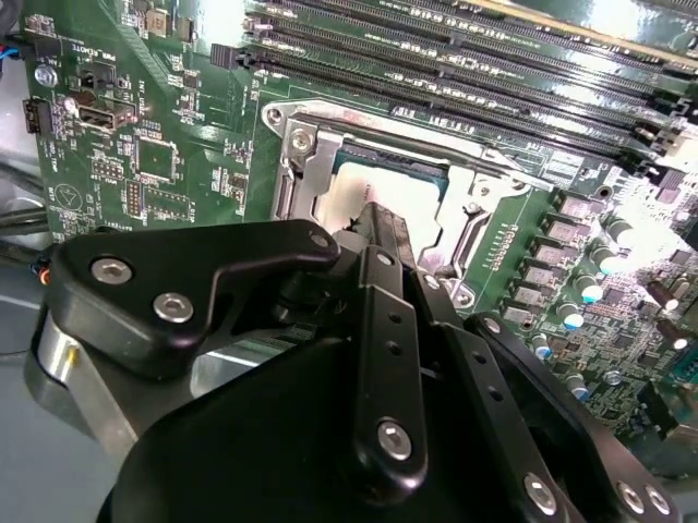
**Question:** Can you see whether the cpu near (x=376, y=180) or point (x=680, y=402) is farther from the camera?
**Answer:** Point (x=680, y=402).

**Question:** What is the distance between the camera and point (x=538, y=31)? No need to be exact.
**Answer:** Approximately 135 millimetres.

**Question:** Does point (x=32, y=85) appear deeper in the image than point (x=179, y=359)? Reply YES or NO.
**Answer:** YES.

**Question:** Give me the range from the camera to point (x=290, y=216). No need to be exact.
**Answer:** Approximately 173 millimetres.

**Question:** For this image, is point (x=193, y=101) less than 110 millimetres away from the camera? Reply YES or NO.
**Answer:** NO.

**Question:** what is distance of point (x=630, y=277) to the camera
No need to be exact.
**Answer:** Approximately 177 millimetres.

